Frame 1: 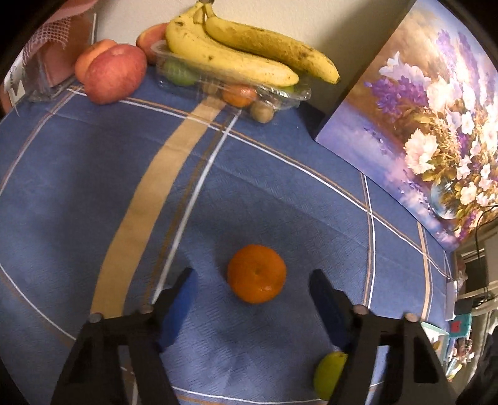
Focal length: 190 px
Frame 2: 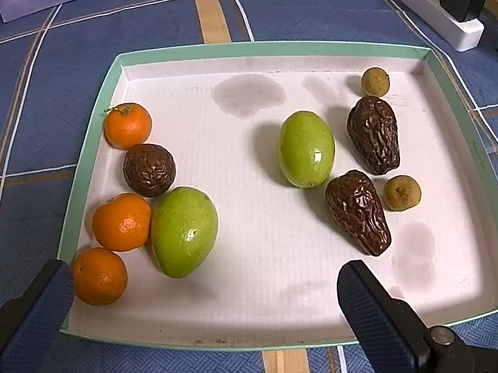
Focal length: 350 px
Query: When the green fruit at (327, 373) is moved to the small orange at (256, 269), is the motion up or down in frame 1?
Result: up
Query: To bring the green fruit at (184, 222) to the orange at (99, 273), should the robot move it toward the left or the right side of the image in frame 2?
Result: left
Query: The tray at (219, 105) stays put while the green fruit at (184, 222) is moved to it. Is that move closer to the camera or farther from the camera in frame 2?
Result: farther
